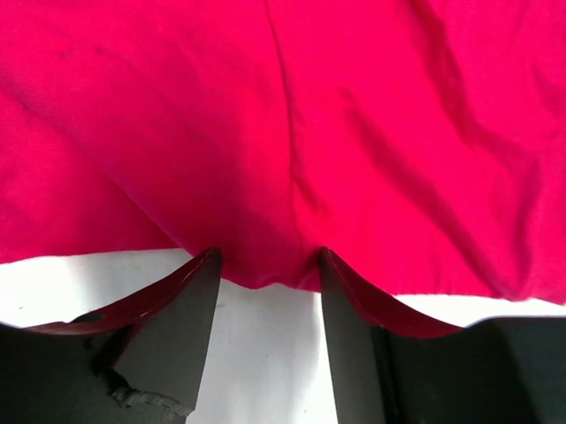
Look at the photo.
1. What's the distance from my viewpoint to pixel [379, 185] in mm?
Around 156 mm.
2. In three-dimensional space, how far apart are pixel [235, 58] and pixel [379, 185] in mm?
Roughly 81 mm in a straight line.
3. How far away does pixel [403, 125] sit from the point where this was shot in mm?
Depth: 149 mm.
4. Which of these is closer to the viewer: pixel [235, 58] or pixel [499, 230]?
Pixel [235, 58] is nearer the lens.
